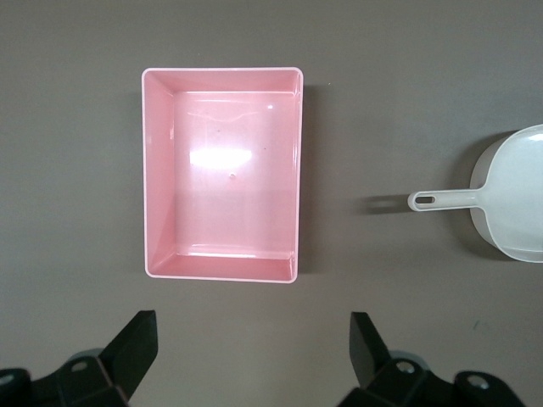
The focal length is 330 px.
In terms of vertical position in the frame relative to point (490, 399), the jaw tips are further up.
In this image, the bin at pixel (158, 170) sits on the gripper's left.
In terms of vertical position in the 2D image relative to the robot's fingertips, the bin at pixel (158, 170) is further up.
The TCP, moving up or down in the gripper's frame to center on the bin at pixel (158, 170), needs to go 9.0 centimeters up.
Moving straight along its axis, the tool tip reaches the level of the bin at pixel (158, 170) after 39.8 centimeters.
